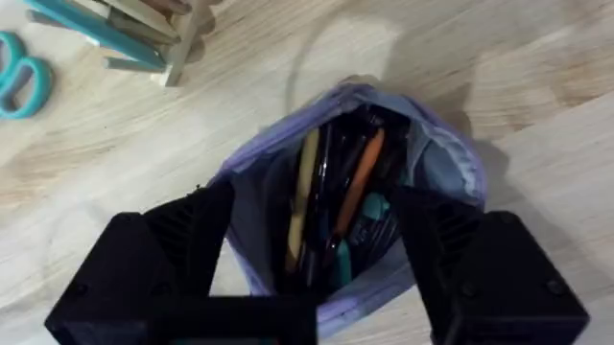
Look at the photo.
How much distance separates the camera from the spot at (x=124, y=118)? Measure in inches. -> Approximately 12.7 inches
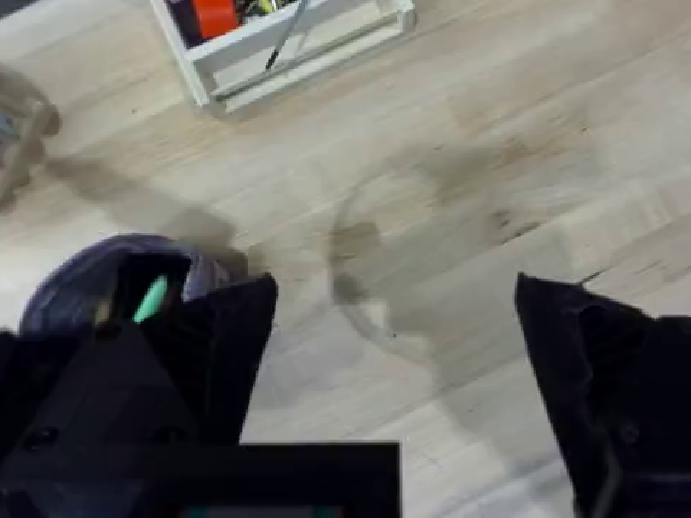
How much distance separates the camera from the spot at (x=28, y=259)? Measure in inches. -> Approximately 18.4 inches
